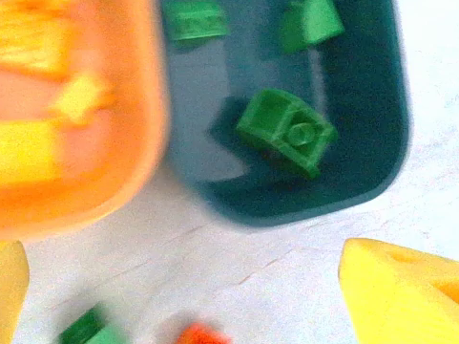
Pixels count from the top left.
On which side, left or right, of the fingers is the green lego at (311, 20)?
The side of the gripper that the green lego at (311, 20) is on is the right.
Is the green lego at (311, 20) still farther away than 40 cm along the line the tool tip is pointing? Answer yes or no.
No.
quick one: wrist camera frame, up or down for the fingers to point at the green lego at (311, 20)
For the jaws to point directly at the green lego at (311, 20), the camera frame direction is up.
